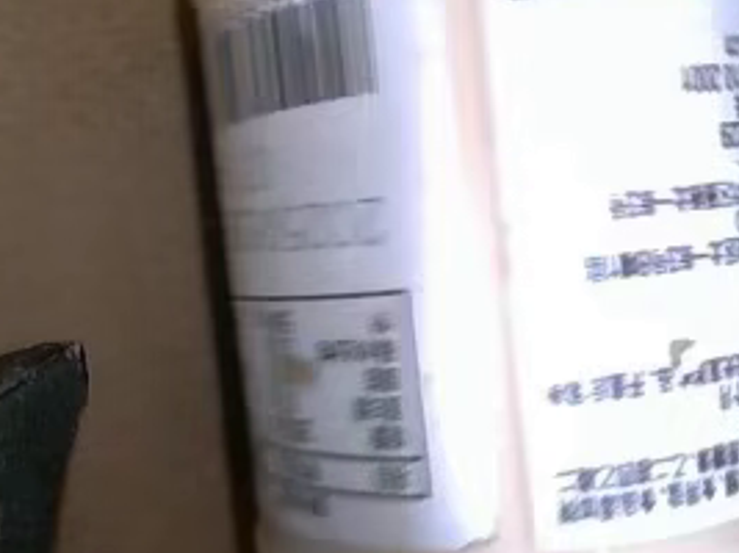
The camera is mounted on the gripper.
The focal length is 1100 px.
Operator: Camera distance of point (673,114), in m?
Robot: Roughly 0.094 meters
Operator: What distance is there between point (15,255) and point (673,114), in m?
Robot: Roughly 0.062 meters
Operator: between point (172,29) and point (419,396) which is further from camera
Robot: Point (172,29)
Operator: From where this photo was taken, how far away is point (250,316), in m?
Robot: Roughly 0.107 meters
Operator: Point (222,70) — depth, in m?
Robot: Roughly 0.104 meters
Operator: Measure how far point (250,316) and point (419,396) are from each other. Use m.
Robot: Roughly 0.023 meters
